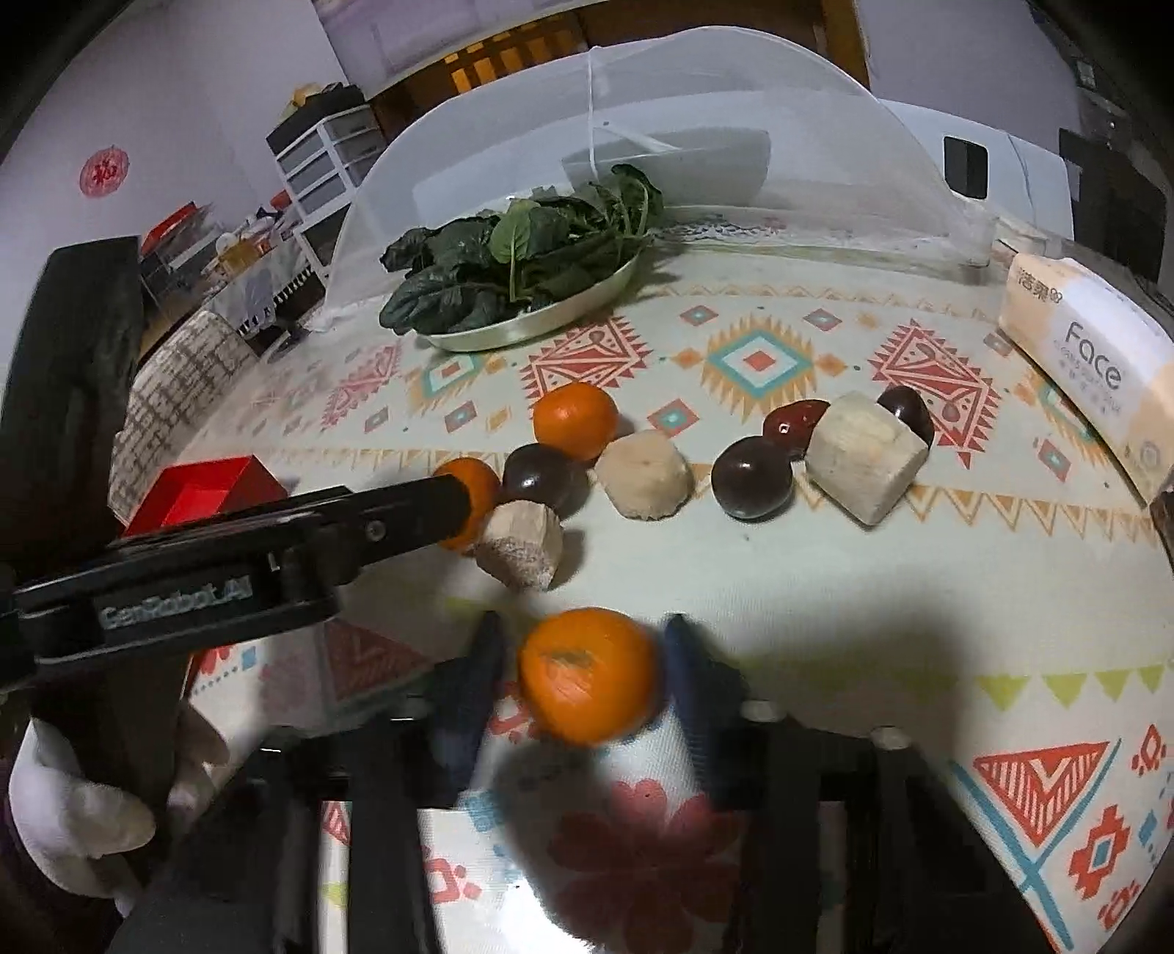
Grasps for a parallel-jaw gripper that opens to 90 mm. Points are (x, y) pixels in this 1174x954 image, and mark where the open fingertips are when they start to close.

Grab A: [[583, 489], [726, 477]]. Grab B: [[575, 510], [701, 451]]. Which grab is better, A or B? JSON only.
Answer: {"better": "B", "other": "blocked"}

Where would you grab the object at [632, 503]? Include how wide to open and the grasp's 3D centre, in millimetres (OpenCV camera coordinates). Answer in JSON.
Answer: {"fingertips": [[608, 429], [710, 553]], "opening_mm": 73, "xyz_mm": [26, -9, 160]}

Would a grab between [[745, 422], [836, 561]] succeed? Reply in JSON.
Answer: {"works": false, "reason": "slips"}

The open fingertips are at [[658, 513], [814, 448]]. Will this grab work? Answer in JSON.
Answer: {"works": false, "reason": "blocked"}

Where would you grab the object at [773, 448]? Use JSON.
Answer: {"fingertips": [[719, 442], [801, 553]]}

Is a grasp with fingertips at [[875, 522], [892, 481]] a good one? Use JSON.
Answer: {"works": false, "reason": "too_narrow"}

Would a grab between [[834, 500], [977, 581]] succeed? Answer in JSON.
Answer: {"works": false, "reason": "finger_hits_object"}

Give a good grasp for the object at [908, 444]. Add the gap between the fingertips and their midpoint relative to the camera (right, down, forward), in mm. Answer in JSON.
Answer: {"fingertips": [[798, 438], [918, 542]], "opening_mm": 58, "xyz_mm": [91, -7, 129]}

